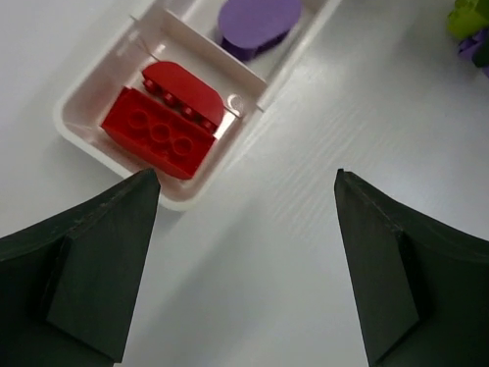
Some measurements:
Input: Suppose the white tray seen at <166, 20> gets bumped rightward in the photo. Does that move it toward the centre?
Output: Yes.
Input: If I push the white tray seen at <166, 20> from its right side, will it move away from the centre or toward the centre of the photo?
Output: Away from the centre.
